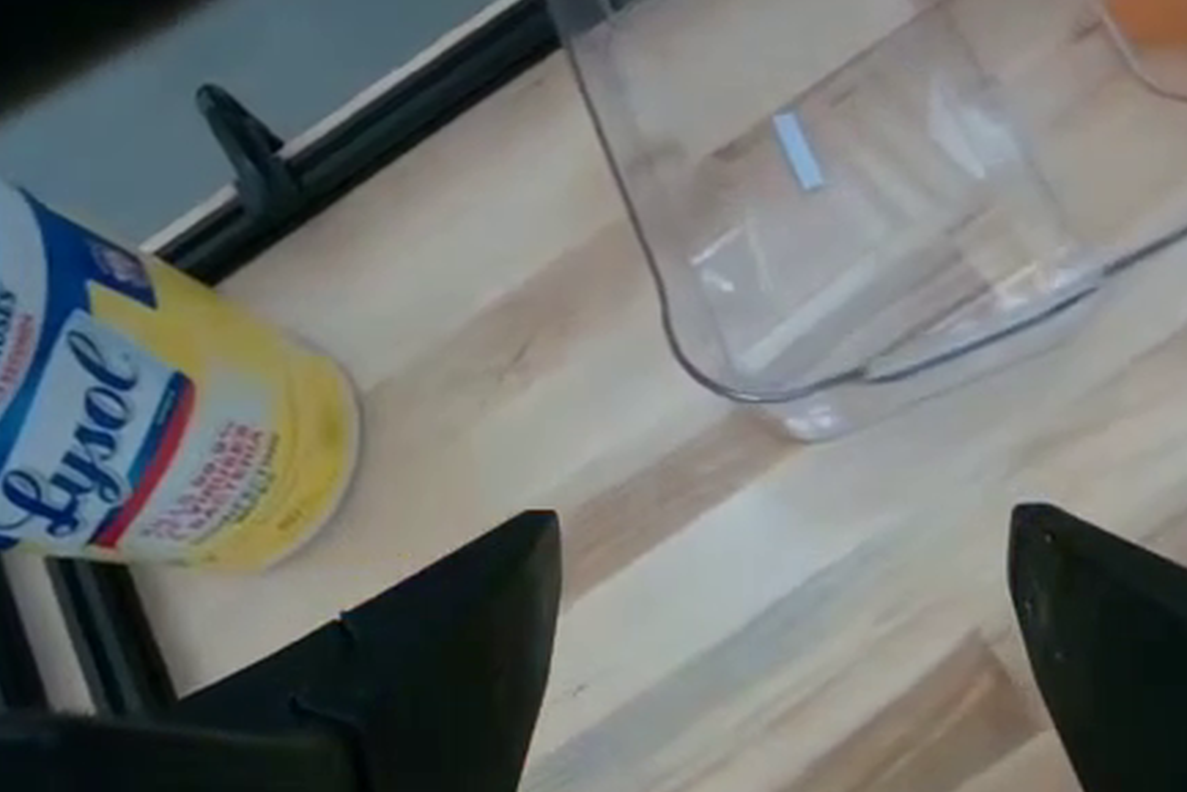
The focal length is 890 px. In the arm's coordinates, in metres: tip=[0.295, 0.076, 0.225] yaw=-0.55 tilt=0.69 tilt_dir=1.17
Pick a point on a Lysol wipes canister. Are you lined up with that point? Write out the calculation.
Lysol wipes canister: at (75, 404)
Spot straight below the gripper: (819, 653)
Error right in the image ≈ -0.202 m
Error up in the image ≈ 0.060 m
Image right, in the arm's axes = (cos(yaw), sin(yaw)) = (cos(-0.55), sin(-0.55)) = (0.853, -0.523)
Image up, in the arm's axes = (-sin(yaw), cos(yaw)) = (0.523, 0.853)
Move = error right × image right + error up × image up = -0.202 × (0.853, -0.523) + 0.060 × (0.523, 0.853) = (-0.141, 0.157) m
Goal = tip + move = (0.295, 0.076) + (-0.141, 0.157) = (0.154, 0.233) m
Length of the move = √((-0.141)² + 0.157²) = 0.211 m
Lined up (within 0.02 m)? 0.211 ≥ 0.02, so no
